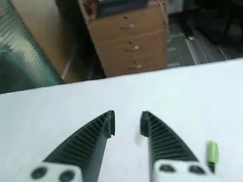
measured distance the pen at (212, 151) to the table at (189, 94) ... 14.5 cm
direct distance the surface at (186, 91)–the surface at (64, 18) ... 124.5 cm
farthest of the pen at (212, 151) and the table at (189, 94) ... the table
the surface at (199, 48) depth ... 167.7 cm
